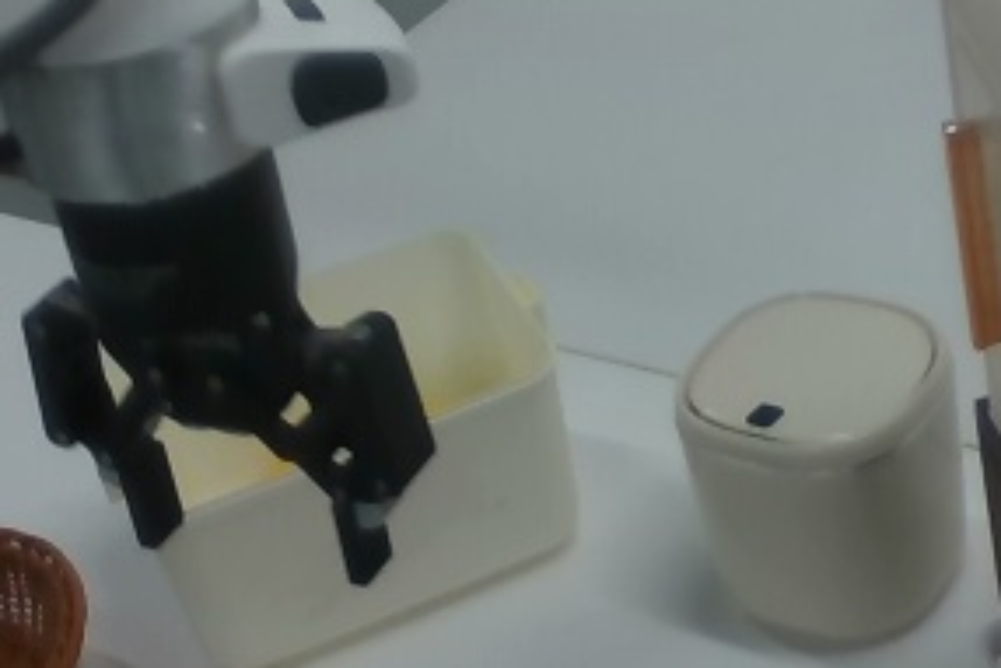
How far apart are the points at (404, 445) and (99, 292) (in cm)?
11.6
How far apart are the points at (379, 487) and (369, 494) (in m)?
0.01
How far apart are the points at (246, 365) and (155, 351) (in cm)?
3.7
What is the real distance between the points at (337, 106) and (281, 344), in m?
0.09
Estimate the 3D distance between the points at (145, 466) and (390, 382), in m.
0.12
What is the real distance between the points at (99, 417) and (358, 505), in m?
0.11
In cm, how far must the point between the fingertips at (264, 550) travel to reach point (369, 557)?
5.3
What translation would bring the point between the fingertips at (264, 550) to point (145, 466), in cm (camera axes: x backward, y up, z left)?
-0.2, 3.1, 4.4
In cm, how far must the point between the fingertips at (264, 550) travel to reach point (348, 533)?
5.5
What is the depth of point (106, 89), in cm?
64.1
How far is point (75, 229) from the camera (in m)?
0.69
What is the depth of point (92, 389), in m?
0.79
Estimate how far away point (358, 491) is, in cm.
72.9
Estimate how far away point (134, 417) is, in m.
0.75
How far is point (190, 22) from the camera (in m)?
0.65
